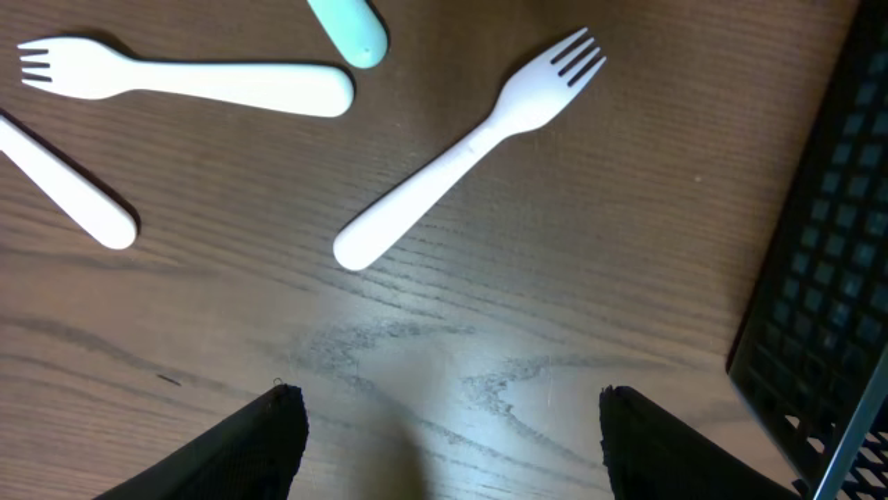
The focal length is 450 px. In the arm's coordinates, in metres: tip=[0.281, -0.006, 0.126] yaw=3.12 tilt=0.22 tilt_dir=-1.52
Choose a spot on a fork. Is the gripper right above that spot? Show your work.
Fork: at (541, 89)
Spot straight below the gripper: (450, 253)
Error right in the image ~ 0.040 m
Error up in the image ~ 0.078 m
Image right, in the arm's axes = (cos(yaw), sin(yaw)) = (cos(3.12), sin(3.12)) = (-1.000, 0.022)
Image up, in the arm's axes = (-sin(yaw), cos(yaw)) = (-0.022, -1.000)
Move = error right * image right + error up * image up = 0.040 * (-1.000, 0.022) + 0.078 * (-0.022, -1.000) = (-0.042, -0.077) m
New position = tip + move = (0.281, -0.006) + (-0.042, -0.077) = (0.239, -0.083) m
Length of the move = sqrt((-0.042)**2 + (-0.077)**2) = 0.088 m
Lined up (within 0.02 m)? 0.088 >= 0.02, so no
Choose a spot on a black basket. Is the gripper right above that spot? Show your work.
Black basket: at (809, 361)
Spot straight below the gripper: (450, 253)
Error right in the image ~ 0.149 m
Error up in the image ~ -0.032 m
Image right, in the arm's axes = (cos(yaw), sin(yaw)) = (cos(3.12), sin(3.12)) = (-1.000, 0.022)
Image up, in the arm's axes = (-sin(yaw), cos(yaw)) = (-0.022, -1.000)
Move = error right * image right + error up * image up = 0.149 * (-1.000, 0.022) + (-0.032) * (-0.022, -1.000) = (-0.148, 0.035) m
New position = tip + move = (0.281, -0.006) + (-0.148, 0.035) = (0.133, 0.029) m
Length of the move = sqrt((-0.148)**2 + 0.035**2) = 0.152 m
Lined up (within 0.02 m)? 0.152 >= 0.02, so no
